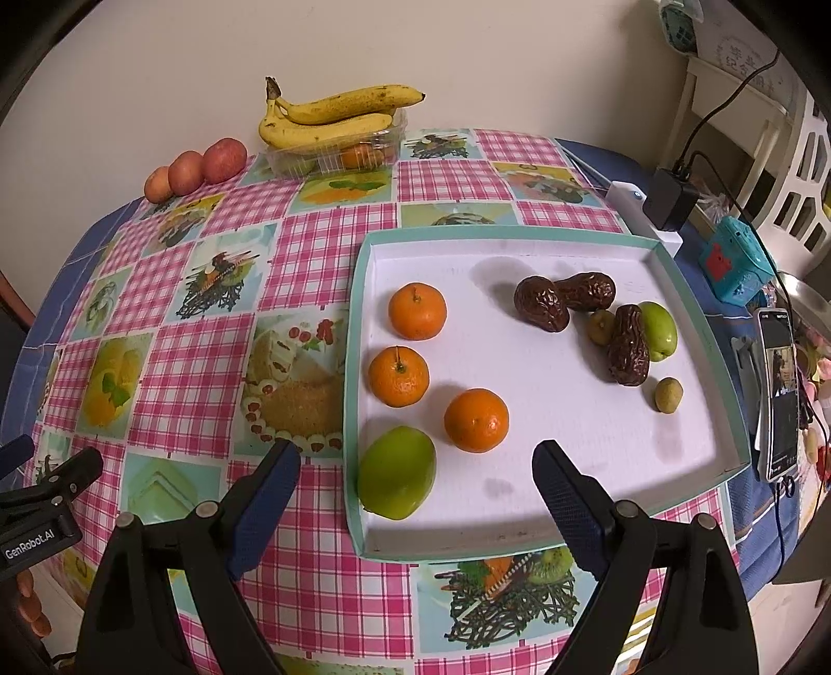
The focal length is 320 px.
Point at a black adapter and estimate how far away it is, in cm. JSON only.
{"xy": [668, 204], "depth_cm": 22.2}
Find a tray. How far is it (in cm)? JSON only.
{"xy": [483, 507], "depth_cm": 16.3}
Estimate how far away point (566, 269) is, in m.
0.246
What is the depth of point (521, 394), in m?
0.194
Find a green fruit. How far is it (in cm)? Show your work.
Location: (396, 472)
Opposite edges: (361, 460), (433, 484)
Apparent span = sqrt((433 - 361)**2 + (484 - 460)**2) = 76 px
Actual span ~ 3.7 cm
Depth = focal length * actual span / apparent span = 320 * 3.7 / 76 = 15.6 cm
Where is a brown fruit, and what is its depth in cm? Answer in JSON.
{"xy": [226, 158], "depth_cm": 34.9}
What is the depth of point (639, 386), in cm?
19.0
